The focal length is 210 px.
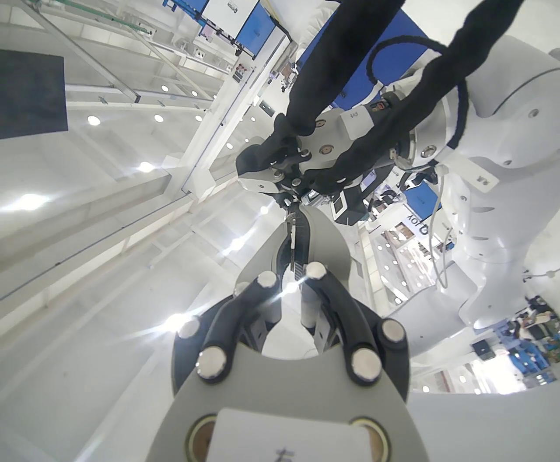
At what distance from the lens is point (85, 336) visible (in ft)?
11.87

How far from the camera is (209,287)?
16.849 feet

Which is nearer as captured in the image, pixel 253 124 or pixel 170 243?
pixel 170 243

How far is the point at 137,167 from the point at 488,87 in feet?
20.71

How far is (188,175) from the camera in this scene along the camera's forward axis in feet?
18.89

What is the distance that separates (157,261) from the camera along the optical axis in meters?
4.93

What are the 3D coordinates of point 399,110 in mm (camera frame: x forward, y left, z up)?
(143, -80, 78)

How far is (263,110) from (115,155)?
4540 mm

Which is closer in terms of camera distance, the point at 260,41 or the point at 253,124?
the point at 260,41

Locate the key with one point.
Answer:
(292, 245)

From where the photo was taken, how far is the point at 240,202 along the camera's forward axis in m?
7.06

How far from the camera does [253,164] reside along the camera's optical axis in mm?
214

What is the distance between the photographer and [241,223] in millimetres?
6589

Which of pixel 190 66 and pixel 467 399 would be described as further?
pixel 190 66

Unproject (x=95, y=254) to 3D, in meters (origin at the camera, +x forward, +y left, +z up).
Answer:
(4.027, 3.782, -0.611)

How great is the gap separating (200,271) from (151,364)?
2092 mm

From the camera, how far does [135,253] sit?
15.824ft

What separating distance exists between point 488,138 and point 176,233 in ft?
20.21
